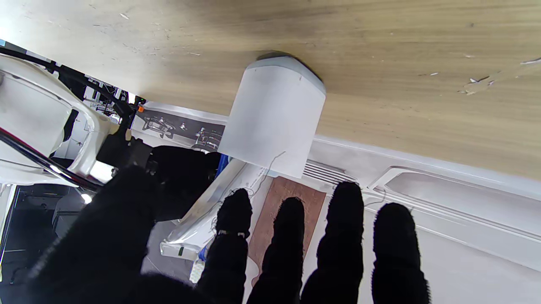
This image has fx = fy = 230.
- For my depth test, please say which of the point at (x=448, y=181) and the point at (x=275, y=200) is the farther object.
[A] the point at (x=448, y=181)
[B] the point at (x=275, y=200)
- B
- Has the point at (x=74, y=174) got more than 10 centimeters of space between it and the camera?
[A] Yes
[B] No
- A
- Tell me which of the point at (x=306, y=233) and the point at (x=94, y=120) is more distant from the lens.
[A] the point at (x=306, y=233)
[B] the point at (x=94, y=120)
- A
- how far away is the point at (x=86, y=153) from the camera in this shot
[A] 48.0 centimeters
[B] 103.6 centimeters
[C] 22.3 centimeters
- C
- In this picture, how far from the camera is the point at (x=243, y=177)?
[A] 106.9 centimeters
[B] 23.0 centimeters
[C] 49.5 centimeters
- B
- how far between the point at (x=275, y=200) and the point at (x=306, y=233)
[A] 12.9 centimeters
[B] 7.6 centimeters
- A
